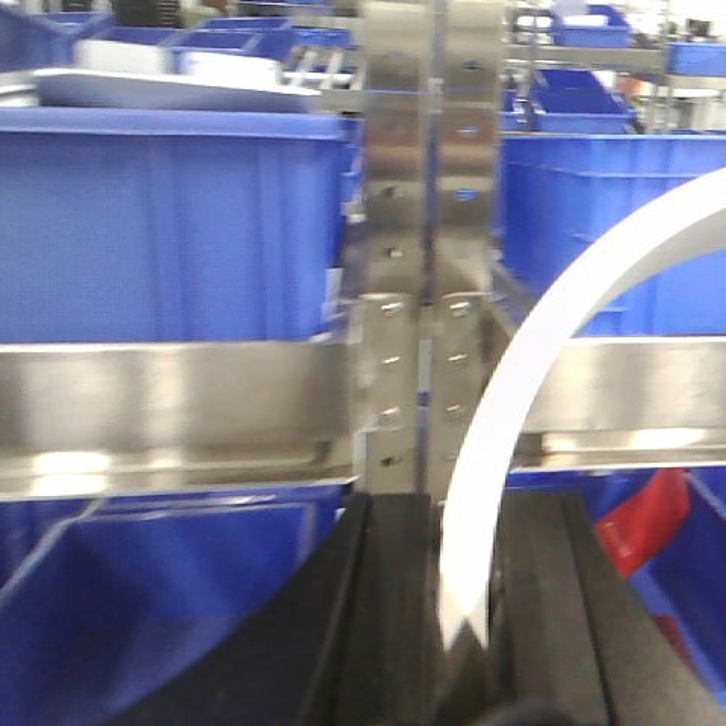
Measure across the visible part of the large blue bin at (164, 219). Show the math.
Physical size: about 14.2 cm
Opposite edges: (164, 112), (164, 339)
Apparent size = 339 - 112 = 227 px
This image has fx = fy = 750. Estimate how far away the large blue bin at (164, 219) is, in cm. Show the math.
Depth = focal length * physical size / apparent size = 750 * 14.2 / 227 = 46.9 cm
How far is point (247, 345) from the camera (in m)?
0.459
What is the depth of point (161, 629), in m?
1.070
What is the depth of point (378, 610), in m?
0.090
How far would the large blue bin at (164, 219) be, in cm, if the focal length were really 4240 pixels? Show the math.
Depth = focal length * physical size / apparent size = 4240 * 14.2 / 227 = 265.2 cm
